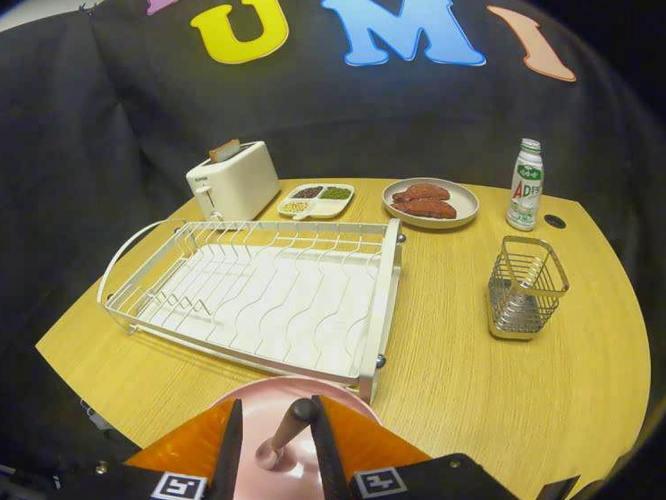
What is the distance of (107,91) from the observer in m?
0.673

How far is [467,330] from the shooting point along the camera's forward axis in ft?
1.013

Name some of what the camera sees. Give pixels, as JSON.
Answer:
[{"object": "brown-handled spoon", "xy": [280, 439]}]

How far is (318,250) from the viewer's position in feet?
1.573

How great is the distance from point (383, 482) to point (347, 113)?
30.73 inches

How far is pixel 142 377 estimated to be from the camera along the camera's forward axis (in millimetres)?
288

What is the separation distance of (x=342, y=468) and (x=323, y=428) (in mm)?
29

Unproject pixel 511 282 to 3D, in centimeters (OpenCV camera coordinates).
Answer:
(18.0, 2.9, 25.2)

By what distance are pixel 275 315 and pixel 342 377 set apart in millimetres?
169

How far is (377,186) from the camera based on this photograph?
27.74 inches

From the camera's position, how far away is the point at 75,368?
0.297 meters

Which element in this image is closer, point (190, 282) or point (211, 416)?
point (211, 416)

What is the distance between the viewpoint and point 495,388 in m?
0.236

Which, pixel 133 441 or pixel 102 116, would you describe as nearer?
pixel 133 441

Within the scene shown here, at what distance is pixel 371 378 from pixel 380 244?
302mm

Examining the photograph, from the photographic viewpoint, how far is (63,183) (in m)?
0.648

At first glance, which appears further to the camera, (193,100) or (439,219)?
(193,100)

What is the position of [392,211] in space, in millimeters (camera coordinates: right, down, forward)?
(113, -84, 545)
